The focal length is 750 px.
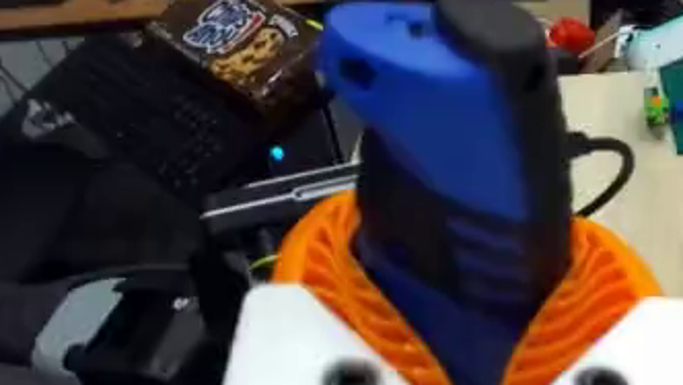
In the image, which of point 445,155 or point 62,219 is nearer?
point 445,155

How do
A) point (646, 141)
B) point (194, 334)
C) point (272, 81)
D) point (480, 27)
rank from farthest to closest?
1. point (272, 81)
2. point (646, 141)
3. point (194, 334)
4. point (480, 27)

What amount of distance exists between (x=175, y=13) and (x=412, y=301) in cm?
98.4

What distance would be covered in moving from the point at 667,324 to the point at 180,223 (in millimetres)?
2373

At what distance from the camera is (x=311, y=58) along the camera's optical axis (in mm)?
897

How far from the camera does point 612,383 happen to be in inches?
5.43

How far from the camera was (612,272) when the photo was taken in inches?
6.35

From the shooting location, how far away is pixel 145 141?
3.173 ft

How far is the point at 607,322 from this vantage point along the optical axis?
15.1 cm

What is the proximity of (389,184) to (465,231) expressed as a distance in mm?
19

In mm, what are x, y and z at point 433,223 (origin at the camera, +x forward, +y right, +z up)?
(162, 20, -7)

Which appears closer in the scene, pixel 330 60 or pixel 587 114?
pixel 330 60

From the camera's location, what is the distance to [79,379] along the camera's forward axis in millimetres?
396

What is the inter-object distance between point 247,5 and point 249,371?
3.095ft

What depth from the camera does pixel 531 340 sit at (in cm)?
15.3

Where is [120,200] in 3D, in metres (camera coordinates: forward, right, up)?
(2.610, -0.713, -0.026)

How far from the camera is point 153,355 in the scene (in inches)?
15.15

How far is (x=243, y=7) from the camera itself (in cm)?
103.5

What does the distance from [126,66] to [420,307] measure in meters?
0.972

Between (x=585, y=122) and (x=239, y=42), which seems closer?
(x=585, y=122)

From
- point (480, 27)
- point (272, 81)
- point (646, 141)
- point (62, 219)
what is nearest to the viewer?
point (480, 27)

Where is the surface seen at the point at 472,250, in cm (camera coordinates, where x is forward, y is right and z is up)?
(16.2, 2.8, -1.3)

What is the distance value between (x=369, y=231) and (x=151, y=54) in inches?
37.86
